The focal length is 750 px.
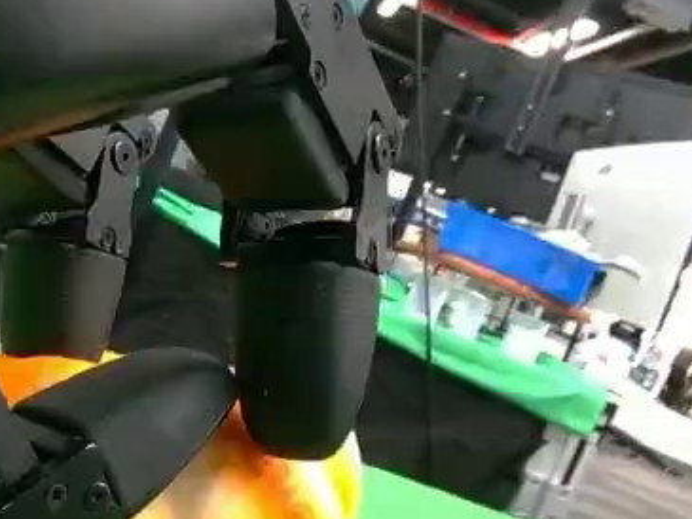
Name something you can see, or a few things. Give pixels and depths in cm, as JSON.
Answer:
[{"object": "blue bin", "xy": [528, 250], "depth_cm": 110.8}]

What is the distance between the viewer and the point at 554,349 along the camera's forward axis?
1157mm

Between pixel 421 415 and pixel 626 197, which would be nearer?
pixel 421 415

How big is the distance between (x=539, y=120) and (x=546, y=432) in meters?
1.563

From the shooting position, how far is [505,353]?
1.016 metres

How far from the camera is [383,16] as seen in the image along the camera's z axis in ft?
18.779

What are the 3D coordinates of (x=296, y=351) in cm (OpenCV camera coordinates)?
(-0.9, 1.6, 12.8)

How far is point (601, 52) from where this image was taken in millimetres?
5419

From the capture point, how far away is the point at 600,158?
172.9 cm

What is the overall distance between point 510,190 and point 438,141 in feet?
0.974

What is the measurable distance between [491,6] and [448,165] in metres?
3.487

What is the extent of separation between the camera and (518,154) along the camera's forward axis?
244.3cm

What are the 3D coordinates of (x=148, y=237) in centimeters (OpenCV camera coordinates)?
(-26.4, -2.9, 98.3)

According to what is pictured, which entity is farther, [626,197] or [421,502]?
[626,197]

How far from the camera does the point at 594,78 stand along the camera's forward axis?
233.3 centimetres

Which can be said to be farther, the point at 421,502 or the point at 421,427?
the point at 421,427

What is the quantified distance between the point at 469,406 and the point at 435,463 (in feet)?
0.292

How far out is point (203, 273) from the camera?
100.7 centimetres
